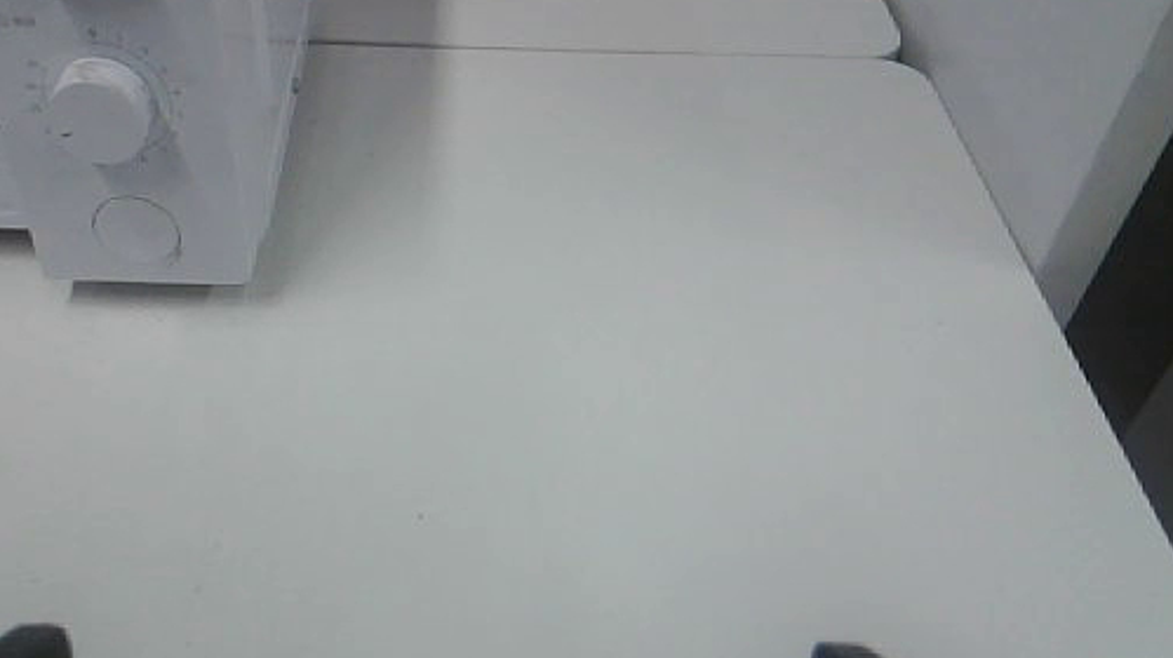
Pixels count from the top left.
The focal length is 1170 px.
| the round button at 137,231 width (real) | 3.6 cm |
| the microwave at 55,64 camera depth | 44.5 cm |
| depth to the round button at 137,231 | 50.0 cm |
